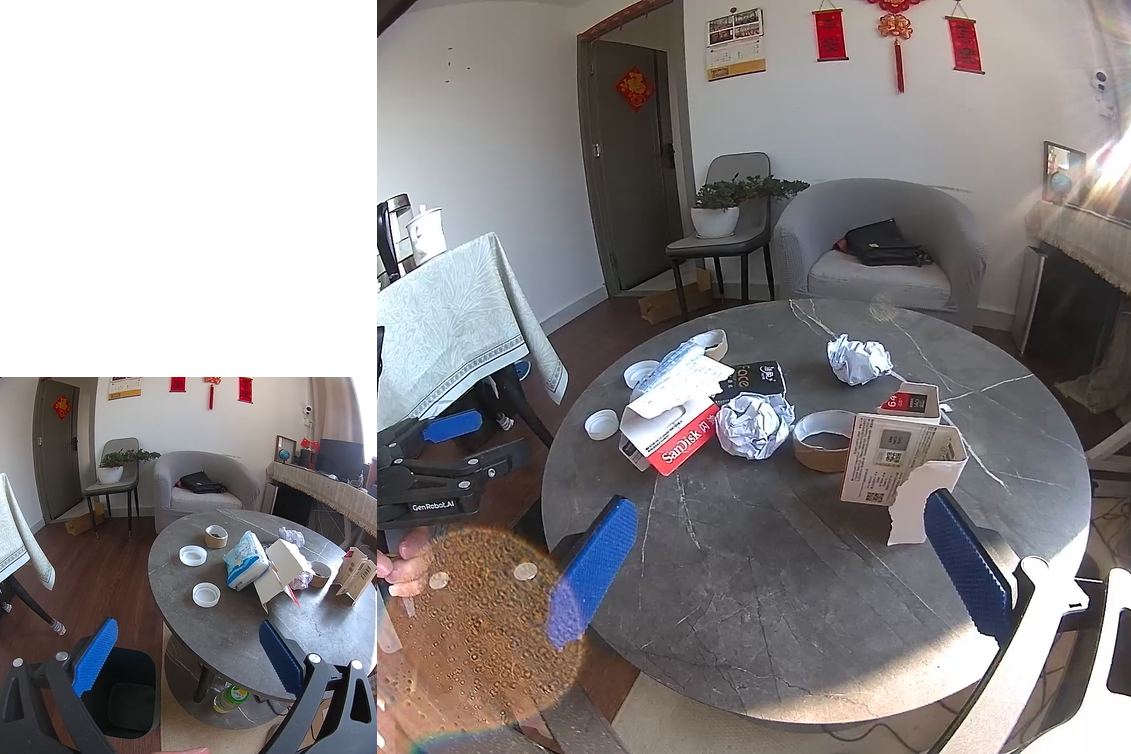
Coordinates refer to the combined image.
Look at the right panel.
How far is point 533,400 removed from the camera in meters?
1.351

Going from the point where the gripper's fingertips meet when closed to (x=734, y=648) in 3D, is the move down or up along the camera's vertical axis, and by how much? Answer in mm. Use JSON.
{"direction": "down", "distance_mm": 92}

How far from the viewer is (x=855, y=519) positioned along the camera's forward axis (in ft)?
0.652

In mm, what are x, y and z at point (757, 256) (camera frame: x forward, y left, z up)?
(1841, -14, 644)

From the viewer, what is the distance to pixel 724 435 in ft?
0.785

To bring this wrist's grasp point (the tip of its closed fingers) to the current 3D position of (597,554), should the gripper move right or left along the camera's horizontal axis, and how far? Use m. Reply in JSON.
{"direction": "left", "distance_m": 0.054}

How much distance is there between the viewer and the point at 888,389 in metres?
0.307

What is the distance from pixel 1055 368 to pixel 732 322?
4.987 ft

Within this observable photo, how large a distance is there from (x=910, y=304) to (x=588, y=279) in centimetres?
209.7

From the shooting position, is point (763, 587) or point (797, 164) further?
point (797, 164)

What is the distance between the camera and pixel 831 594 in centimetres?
15.9

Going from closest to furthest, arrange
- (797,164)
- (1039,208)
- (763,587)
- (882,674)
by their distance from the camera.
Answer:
1. (882,674)
2. (763,587)
3. (1039,208)
4. (797,164)

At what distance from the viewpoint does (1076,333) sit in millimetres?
1059

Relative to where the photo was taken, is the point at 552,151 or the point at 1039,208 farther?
the point at 552,151

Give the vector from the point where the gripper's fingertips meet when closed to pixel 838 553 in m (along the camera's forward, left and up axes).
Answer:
(0.052, -0.037, -0.058)

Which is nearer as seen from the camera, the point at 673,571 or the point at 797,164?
the point at 673,571

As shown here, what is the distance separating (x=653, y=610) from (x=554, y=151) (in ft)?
8.208

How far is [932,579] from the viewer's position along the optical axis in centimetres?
15.3

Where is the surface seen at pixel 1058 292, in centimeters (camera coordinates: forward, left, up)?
(103.4, -123.8, 37.3)

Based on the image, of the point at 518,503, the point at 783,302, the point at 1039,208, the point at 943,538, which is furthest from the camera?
the point at 1039,208

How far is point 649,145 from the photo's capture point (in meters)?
2.286

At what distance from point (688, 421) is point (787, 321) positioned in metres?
0.243

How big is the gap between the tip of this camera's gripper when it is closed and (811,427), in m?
0.137

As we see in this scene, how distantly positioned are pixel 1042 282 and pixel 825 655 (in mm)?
1562

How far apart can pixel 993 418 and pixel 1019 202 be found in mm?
1571

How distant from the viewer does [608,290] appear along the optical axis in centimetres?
242.7

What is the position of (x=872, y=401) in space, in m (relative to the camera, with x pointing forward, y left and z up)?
(0.295, -0.102, -0.020)
